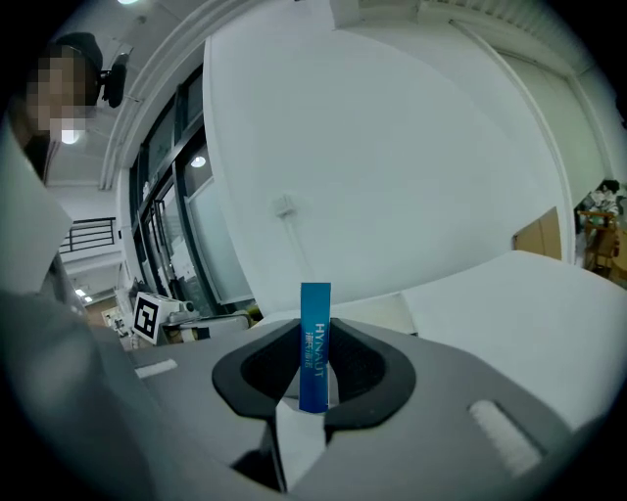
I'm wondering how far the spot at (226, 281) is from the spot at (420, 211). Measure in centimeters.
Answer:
Roughly 163cm in a straight line.
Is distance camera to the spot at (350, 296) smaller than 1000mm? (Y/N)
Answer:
Y.
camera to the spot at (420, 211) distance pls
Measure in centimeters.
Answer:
I'd say 54cm.
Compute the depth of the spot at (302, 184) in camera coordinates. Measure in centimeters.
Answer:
Depth: 66cm.
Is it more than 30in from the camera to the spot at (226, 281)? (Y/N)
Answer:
Y.
